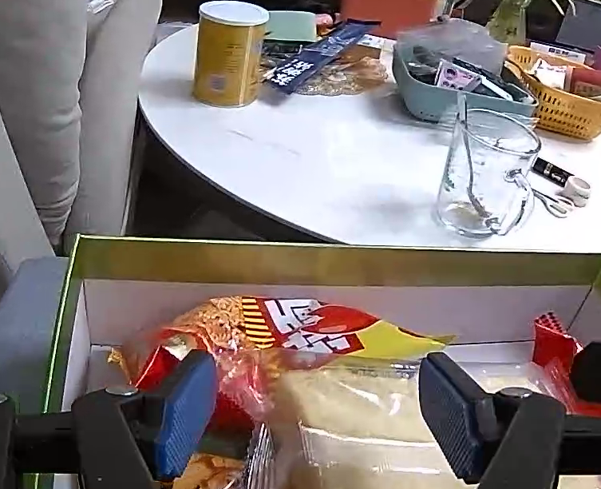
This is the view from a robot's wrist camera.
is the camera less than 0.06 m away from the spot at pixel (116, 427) nope
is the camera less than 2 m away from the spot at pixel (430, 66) yep
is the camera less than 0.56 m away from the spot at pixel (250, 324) yep
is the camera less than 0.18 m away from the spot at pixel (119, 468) yep
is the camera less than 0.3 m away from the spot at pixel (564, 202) nope
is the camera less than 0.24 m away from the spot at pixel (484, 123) nope
